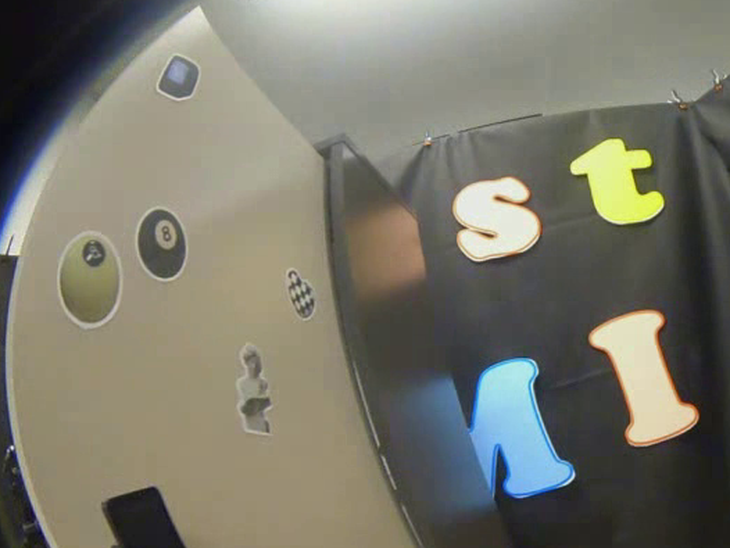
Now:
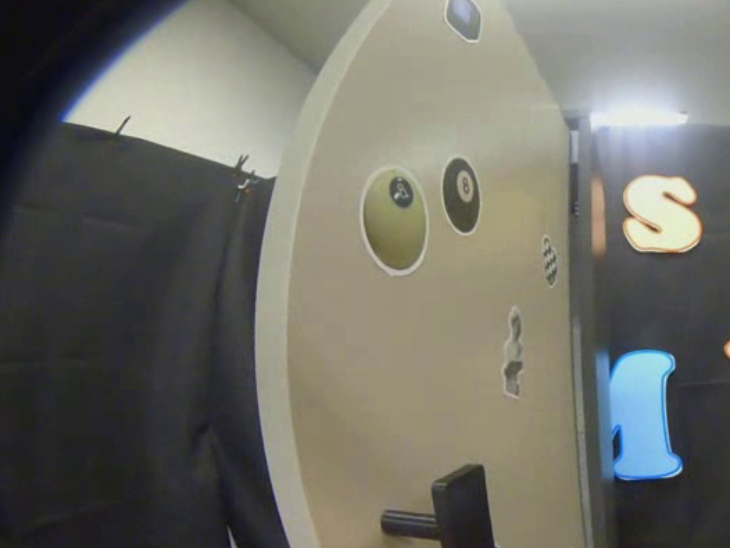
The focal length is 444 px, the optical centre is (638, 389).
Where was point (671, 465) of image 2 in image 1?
[562, 473]
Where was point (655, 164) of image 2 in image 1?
[482, 170]
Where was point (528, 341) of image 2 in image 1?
[277, 377]
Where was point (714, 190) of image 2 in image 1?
[546, 182]
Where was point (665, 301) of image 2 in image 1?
[515, 306]
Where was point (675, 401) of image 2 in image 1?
[548, 406]
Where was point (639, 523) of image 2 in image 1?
[552, 539]
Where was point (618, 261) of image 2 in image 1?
[451, 277]
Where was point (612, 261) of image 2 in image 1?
[441, 278]
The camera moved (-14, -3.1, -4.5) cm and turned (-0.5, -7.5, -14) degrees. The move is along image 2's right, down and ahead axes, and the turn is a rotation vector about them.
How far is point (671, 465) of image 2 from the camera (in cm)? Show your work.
In image 1: (562, 473)
Lens distortion: too large to triangulate
Depth by eye ~ 89.5 cm
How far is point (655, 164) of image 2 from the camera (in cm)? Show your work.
In image 1: (482, 170)
Lens distortion: too large to triangulate
Depth by eye ~ 96.9 cm
